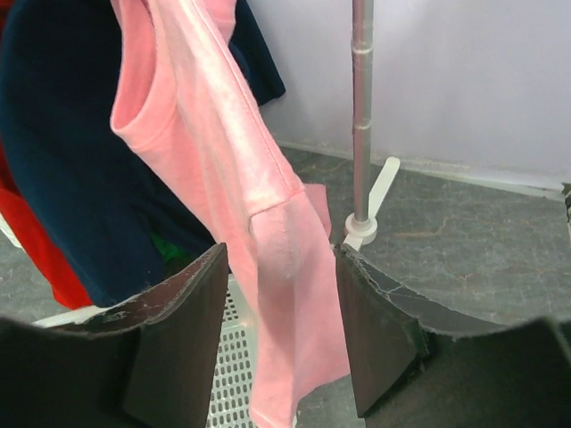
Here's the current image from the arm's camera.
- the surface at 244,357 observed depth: 20.5 in
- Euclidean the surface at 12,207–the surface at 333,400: 17.8 in
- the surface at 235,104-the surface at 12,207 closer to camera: The surface at 235,104
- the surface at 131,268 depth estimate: 13.9 in
